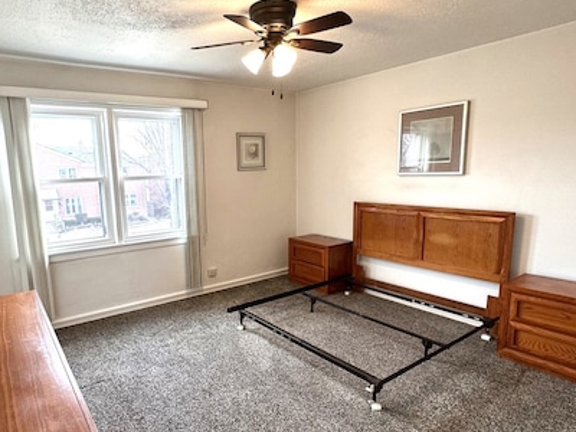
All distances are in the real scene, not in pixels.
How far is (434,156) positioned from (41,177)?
3.53 metres

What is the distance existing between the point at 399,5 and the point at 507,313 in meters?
2.22

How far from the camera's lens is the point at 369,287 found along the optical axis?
4.18 m

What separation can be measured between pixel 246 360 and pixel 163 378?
0.62 m

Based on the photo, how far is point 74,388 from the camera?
4.14ft

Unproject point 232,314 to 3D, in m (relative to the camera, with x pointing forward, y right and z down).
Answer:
(3.69, -0.57, 0.97)

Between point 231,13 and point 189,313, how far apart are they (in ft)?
8.61

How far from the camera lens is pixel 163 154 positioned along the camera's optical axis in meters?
3.92

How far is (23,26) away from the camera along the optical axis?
7.60 feet

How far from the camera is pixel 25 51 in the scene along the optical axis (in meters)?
2.76

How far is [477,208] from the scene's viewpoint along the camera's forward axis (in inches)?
141

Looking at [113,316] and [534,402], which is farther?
[113,316]

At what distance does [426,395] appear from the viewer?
8.16ft

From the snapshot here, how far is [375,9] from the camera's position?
2.52 meters

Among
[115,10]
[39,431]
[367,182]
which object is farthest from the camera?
[367,182]

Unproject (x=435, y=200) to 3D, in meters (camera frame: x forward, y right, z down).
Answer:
(3.84, 1.32, -0.13)

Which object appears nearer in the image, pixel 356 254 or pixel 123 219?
pixel 123 219

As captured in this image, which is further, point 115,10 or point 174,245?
point 174,245

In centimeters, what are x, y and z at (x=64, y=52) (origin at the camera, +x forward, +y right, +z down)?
(286, -177, -128)

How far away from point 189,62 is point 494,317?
11.1 ft

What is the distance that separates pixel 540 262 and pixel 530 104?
1204 mm

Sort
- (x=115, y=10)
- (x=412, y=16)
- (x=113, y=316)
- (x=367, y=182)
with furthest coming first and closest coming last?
(x=367, y=182), (x=113, y=316), (x=412, y=16), (x=115, y=10)

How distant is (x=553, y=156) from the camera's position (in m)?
3.18
